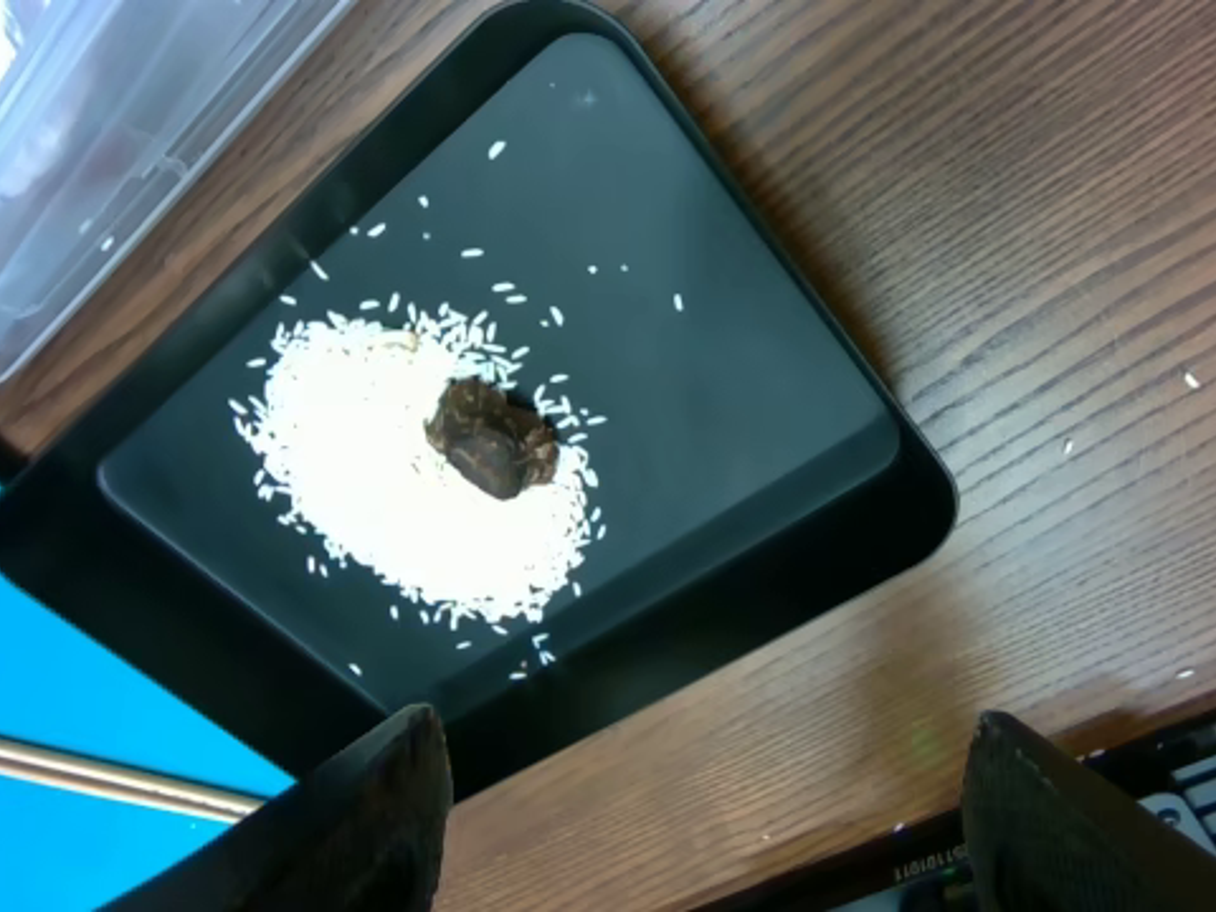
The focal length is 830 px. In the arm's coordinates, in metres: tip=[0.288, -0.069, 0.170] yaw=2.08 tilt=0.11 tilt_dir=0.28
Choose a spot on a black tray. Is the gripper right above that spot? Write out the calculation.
Black tray: at (110, 540)
Going straight down, the gripper lands at: (721, 267)
Error right in the picture ≈ -0.220 m
Error up in the picture ≈ -0.101 m
Picture right, in the arm's axes = (cos(yaw), sin(yaw)) = (cos(2.08), sin(2.08)) = (-0.487, 0.873)
Picture up, in the arm's axes = (-sin(yaw), cos(yaw)) = (-0.873, -0.487)
Move = error right × picture right + error up × picture up = -0.220 × (-0.487, 0.873) + (-0.101) × (-0.873, -0.487) = (0.195, -0.143) m
Goal = tip + move = (0.288, -0.069) + (0.195, -0.143) = (0.483, -0.212) m
Length of the move = √(0.195² + (-0.143)²) = 0.242 m
Lined up (within 0.02 m)? 0.242 ≥ 0.02, so no
